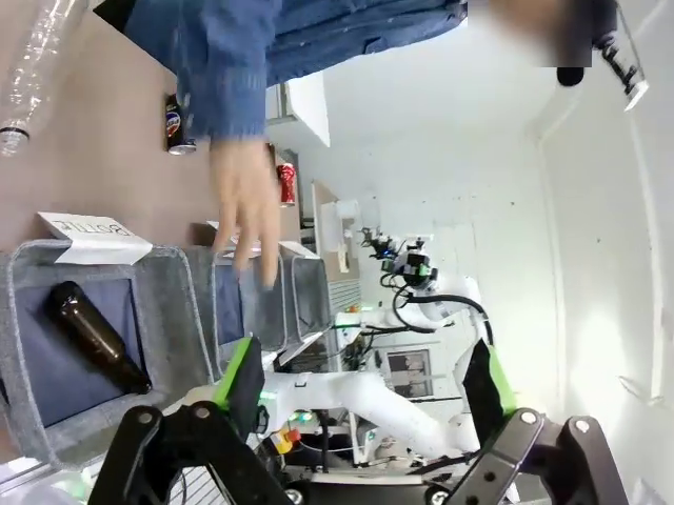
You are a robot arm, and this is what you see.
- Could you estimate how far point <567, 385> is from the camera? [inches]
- I'd estimate 114.8 inches.
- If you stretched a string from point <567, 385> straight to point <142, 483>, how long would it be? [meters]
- Close to 3.724 meters.
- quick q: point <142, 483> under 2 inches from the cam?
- no
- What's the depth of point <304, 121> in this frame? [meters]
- It's about 1.534 meters away.
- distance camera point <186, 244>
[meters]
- Approximately 0.674 meters.
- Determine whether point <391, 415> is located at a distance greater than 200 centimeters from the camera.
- no
